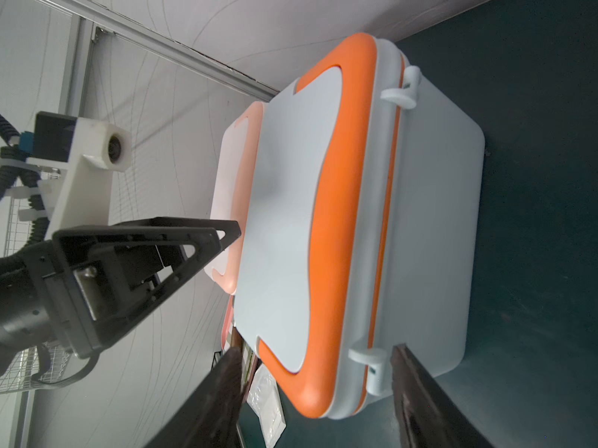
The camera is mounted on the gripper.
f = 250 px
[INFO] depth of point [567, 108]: 17.2 centimetres
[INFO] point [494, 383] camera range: 18.6 centimetres
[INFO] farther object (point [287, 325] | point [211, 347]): Point [211, 347]
